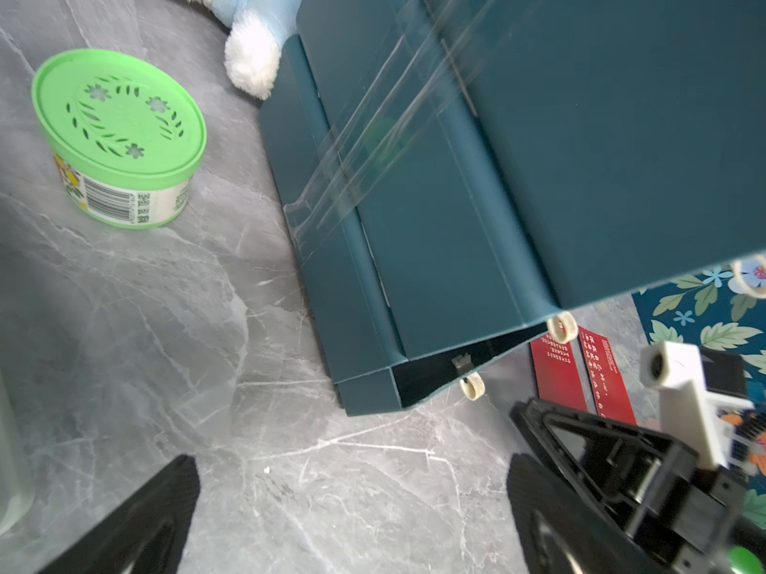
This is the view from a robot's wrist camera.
How much reach is still needed along the approach axis to get level with the green-lidded round tin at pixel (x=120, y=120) (centimetres)? Roughly is fine. Write numbers in words. Answer: eleven centimetres
sideways + vertical offset from gripper axis to the green-lidded round tin
(in centimetres) Roughly is fine. Write numbers in words. Answer: left eleven centimetres; up nine centimetres
